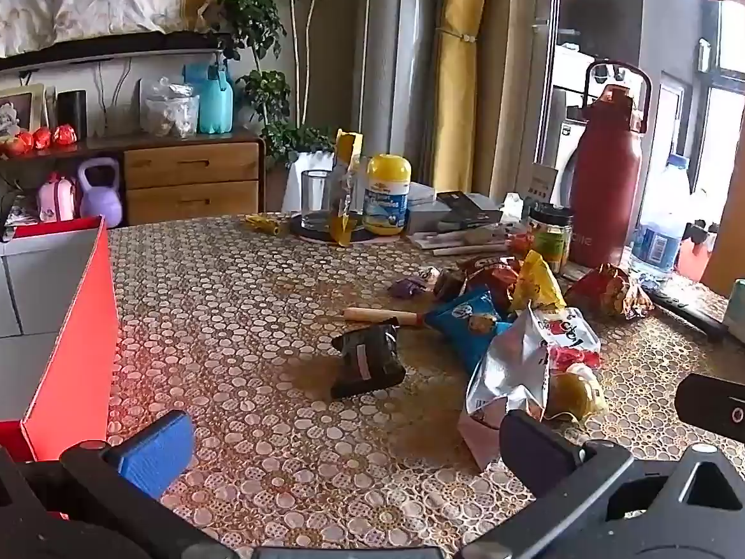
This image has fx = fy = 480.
1. Before I go further, how long is the yellow-lidded canister? No need to be exact.
0.11 m.
2. What depth would a depth sensor at the camera report for the dark packet seen at (371, 366)? No need to be exact.
0.34 m.
3. Between the blue packet seen at (471, 320) and the yellow-lidded canister, which is nearer the lens?
The blue packet.
4. Report the point-to-point distance between the blue packet seen at (471, 320) and the dark packet seen at (371, 366). No need to be exact.
0.10 m.
5. Could you tell me the width of the yellow-lidded canister? No need to be exact.
0.06 m.
